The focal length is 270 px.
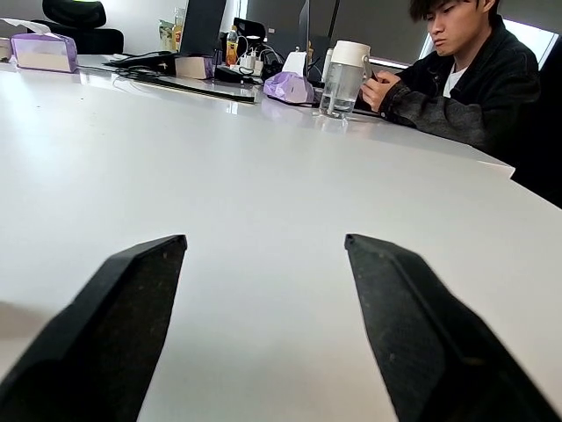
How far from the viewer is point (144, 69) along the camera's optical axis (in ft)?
2.365

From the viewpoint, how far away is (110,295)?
2.36 inches

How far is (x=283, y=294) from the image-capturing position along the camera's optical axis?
12.8 centimetres

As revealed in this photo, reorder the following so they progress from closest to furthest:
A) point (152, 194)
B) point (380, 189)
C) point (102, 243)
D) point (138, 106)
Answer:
point (102, 243)
point (152, 194)
point (380, 189)
point (138, 106)

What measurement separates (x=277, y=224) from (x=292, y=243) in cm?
2.2

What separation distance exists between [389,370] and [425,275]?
28mm

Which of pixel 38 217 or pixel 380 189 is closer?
pixel 38 217

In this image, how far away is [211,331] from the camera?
4.11 inches

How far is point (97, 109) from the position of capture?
13.72 inches

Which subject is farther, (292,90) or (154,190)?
(292,90)

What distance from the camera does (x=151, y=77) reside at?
600mm

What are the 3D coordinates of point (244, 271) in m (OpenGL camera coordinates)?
(-0.016, -0.023, -0.138)

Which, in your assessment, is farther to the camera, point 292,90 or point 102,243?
point 292,90

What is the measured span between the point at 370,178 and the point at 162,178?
21.1cm

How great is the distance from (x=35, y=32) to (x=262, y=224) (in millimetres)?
688

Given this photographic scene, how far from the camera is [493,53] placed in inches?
27.98

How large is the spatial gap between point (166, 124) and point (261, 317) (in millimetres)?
309

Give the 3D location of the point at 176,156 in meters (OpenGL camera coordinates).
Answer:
(-0.094, 0.066, -0.253)

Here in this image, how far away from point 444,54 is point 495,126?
0.311 m

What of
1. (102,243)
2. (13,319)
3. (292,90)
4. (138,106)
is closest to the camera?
(13,319)

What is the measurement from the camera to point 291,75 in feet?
2.223

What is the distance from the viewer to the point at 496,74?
2.256 feet

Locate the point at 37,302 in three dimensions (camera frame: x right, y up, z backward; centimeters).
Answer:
(-9.4, -3.0, -10.4)
